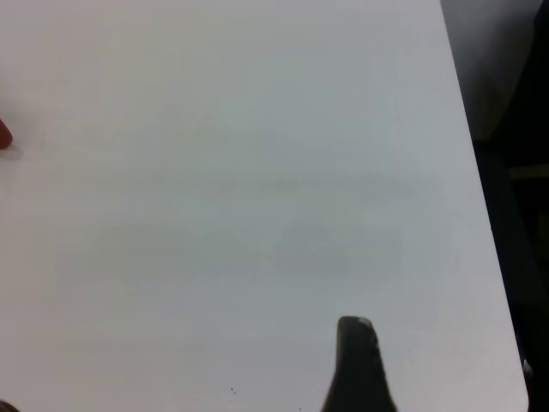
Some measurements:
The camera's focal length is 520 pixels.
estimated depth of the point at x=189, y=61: 63 cm.
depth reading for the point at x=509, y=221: 76 cm.
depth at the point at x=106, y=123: 59 cm.
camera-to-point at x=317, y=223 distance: 53 cm.
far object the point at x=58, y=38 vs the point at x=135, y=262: The point at x=58, y=38.
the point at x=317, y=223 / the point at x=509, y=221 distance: 38 cm.
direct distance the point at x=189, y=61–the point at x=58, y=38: 17 cm.
